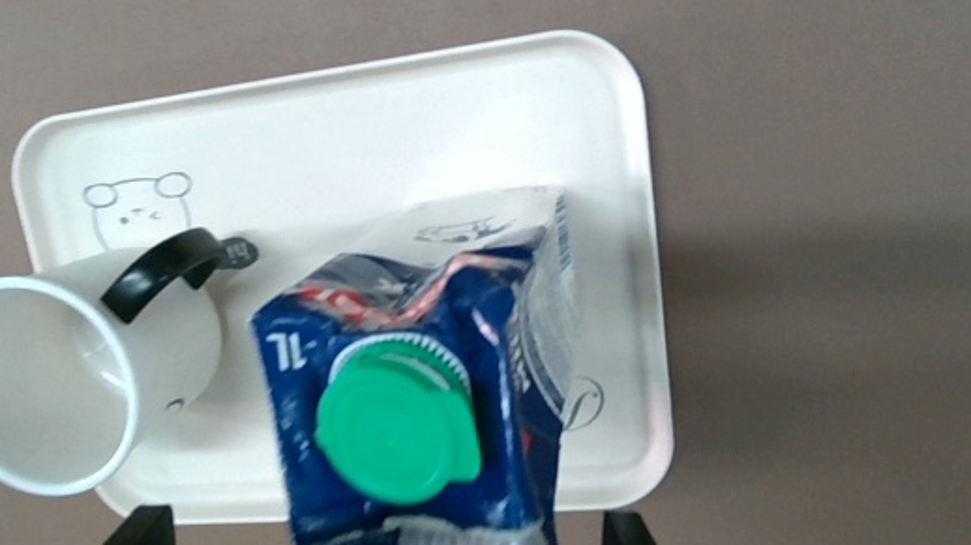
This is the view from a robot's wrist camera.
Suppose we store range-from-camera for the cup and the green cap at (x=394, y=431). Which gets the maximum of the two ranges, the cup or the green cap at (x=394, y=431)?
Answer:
the cup
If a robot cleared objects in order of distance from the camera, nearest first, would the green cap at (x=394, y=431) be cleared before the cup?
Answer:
yes
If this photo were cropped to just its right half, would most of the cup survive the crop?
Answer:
no
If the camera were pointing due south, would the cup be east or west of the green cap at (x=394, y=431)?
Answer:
east
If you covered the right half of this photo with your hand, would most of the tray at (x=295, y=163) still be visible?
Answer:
yes
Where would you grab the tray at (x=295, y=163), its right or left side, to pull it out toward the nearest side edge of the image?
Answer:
left
